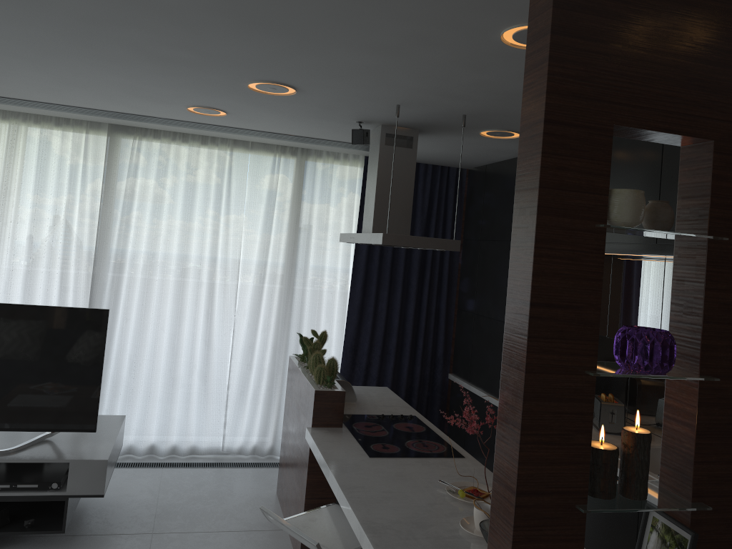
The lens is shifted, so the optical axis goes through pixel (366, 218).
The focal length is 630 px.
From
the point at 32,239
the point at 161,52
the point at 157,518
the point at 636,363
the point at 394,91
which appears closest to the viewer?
the point at 636,363

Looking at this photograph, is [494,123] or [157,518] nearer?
[494,123]

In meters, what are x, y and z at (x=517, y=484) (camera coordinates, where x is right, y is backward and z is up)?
(0.32, -1.35, -0.57)

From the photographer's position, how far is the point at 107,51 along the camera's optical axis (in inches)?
112

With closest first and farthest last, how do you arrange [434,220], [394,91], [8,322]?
[394,91]
[8,322]
[434,220]

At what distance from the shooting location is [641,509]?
1.39 meters

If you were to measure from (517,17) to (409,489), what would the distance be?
1.95 meters

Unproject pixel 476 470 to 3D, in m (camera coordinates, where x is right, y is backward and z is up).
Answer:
(0.53, -3.02, -1.21)

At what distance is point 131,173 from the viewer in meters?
4.91

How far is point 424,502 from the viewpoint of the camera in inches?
102

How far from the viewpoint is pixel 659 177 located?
3.21 meters

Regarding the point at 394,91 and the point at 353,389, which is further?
the point at 353,389

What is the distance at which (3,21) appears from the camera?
8.33 ft

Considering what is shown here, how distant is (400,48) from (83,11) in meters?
1.19

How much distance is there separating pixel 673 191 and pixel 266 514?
7.82 feet

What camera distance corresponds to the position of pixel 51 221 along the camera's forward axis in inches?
191

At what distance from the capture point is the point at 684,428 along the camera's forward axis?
1.50m

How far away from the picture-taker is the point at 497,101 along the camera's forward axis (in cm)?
313

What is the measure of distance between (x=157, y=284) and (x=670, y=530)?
423 cm

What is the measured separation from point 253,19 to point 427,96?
1132mm

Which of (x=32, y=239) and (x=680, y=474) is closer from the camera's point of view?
(x=680, y=474)

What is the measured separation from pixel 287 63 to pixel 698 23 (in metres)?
1.73

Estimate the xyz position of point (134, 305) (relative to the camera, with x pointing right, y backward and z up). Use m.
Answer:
(-1.82, -4.97, -0.69)
